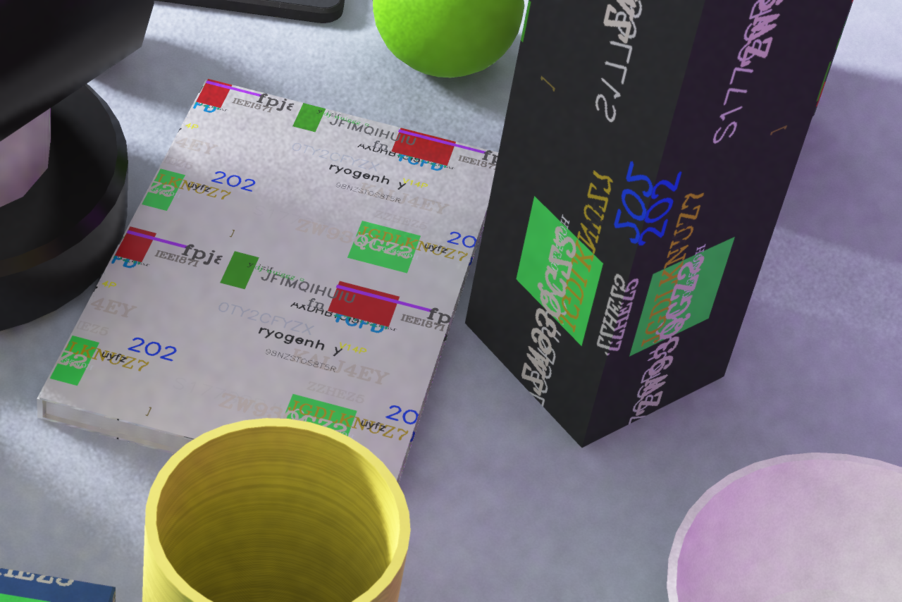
the book seen at column 278, row 280 depth from viewpoint (centimetres) = 73
which nearer point column 682, row 17 vs point column 157, row 309 = point column 682, row 17
the book seen at column 278, row 280 / point column 682, row 17 distance (centimetres) = 22
camera range to point column 147, row 486 (centimetres) = 67
